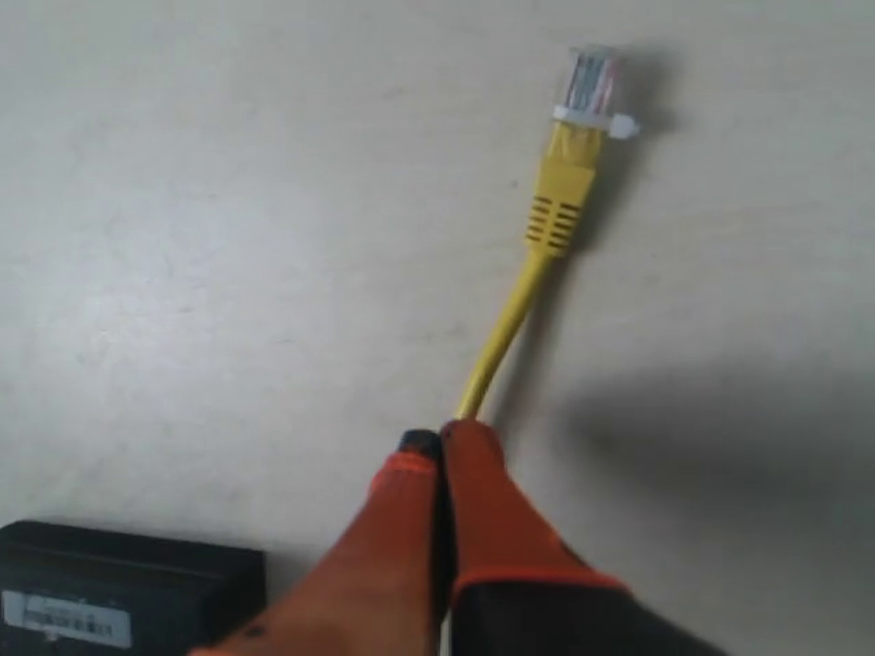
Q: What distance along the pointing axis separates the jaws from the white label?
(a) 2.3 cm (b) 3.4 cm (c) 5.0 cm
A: a
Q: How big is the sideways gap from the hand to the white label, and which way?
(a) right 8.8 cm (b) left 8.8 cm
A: b
